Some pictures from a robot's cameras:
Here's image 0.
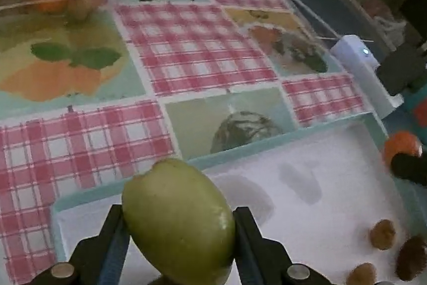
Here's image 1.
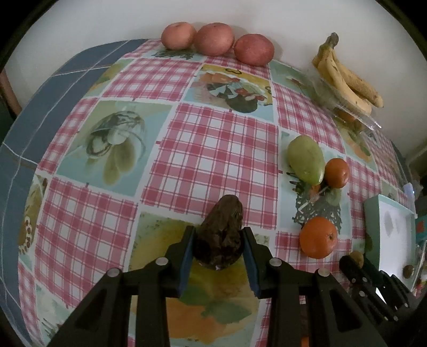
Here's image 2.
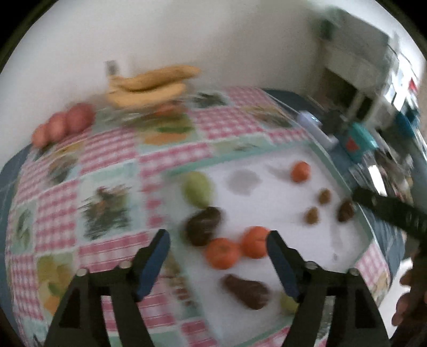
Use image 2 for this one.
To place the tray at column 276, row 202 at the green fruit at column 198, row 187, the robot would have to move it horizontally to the left in the image.
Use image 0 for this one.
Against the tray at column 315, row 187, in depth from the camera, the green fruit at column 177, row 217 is closer.
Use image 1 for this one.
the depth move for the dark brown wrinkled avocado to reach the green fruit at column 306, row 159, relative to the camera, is farther
